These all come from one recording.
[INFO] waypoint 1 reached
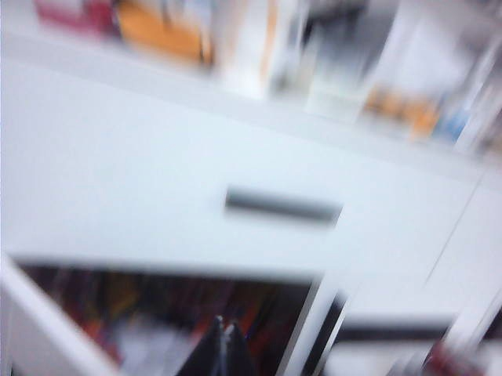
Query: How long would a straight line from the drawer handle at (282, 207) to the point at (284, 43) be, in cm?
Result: About 19.6 cm
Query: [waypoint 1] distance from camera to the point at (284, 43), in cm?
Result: About 42.5 cm
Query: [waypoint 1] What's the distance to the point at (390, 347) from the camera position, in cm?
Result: About 61.0 cm
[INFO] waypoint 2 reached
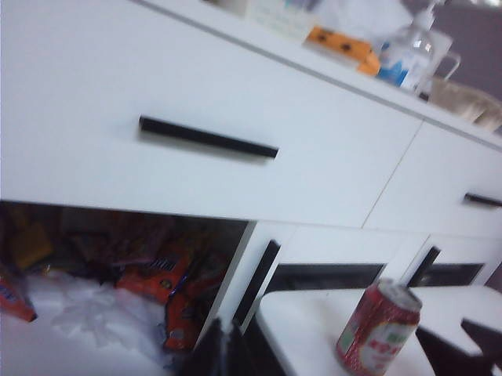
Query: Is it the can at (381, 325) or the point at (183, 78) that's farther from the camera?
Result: The can at (381, 325)
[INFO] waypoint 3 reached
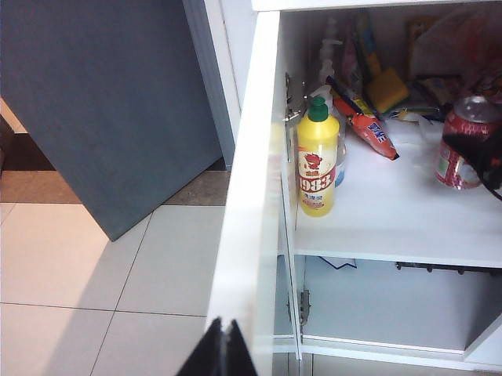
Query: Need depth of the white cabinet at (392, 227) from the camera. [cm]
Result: About 64.2 cm
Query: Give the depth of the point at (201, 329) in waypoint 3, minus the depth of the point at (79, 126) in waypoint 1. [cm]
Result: 77.5 cm
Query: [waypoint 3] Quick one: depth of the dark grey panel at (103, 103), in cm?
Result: About 109.3 cm
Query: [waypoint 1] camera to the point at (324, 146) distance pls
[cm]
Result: About 42.6 cm
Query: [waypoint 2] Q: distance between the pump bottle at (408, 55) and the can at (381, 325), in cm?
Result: About 42.4 cm
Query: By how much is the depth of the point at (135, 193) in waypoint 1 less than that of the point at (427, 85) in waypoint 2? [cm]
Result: 26.0 cm
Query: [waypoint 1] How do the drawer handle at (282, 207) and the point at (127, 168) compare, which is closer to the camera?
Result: The point at (127, 168)
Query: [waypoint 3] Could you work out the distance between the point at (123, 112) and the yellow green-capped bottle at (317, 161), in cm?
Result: About 82.0 cm
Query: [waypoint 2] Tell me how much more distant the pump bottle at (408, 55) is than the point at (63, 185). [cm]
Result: About 24.8 cm
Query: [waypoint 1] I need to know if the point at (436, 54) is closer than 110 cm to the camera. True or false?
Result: True
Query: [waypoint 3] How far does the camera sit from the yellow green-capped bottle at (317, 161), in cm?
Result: About 56.5 cm
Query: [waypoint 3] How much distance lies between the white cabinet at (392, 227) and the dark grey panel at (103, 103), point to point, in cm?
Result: About 90.8 cm
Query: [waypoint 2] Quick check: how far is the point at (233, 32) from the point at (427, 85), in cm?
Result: About 44.5 cm
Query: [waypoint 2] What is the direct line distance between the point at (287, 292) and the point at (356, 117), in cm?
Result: About 27.9 cm
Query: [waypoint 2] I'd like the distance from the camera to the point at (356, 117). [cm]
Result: About 45.6 cm
